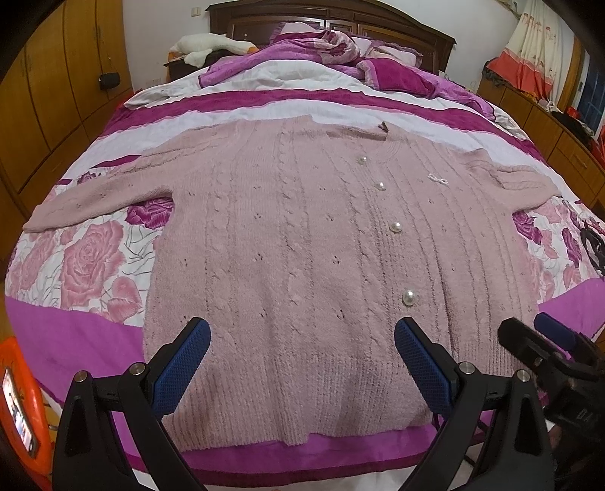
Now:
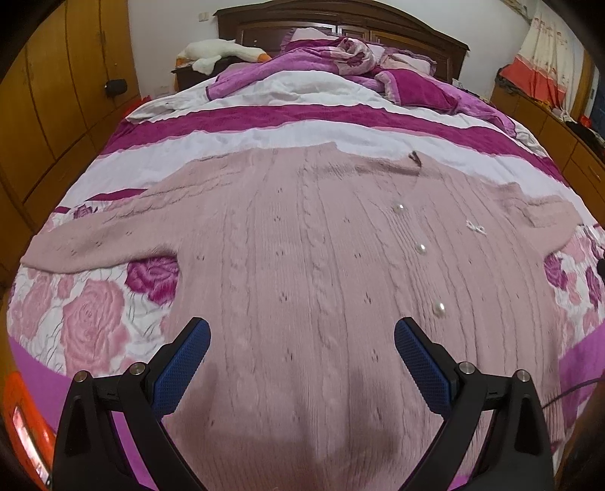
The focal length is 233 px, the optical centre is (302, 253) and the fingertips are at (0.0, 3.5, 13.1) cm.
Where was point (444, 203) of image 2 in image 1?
[407, 160]
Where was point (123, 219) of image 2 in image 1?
[126, 174]
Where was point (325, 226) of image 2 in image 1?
[296, 170]
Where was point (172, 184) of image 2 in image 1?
[170, 147]
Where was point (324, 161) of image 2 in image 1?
[300, 128]
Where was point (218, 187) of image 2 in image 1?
[208, 148]
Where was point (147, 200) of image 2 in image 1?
[148, 159]
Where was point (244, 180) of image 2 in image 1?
[230, 142]
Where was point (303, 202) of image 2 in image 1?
[279, 155]
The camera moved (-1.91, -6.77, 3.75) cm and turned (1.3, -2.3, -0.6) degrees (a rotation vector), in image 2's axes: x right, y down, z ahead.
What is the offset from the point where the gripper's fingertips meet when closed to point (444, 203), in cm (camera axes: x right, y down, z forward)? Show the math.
Same point in image 1: (407, 160)
Lens distortion: too large to triangulate
Estimated depth ≈ 27.8 cm
Right of the camera ≈ 19.8 cm
Down from the camera ≈ -7.1 cm
Offset = (right, down, depth) − fingertips = (19.8, -7.1, 27.8) − (0.0, 3.5, 13.1) = (19.8, -10.6, 14.7) cm
Would closing now pinch that exact spot? no
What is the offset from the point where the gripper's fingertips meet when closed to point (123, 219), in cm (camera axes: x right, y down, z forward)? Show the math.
Same point in image 1: (126, 174)
Lens distortion: too large to triangulate
Estimated depth ≈ 22.5 cm
Right of the camera ≈ -22.3 cm
Down from the camera ≈ -4.2 cm
Offset = (right, down, depth) − fingertips = (-22.3, -4.2, 22.5) − (0.0, 3.5, 13.1) = (-22.3, -7.7, 9.4) cm
Would closing now pinch that exact spot? no
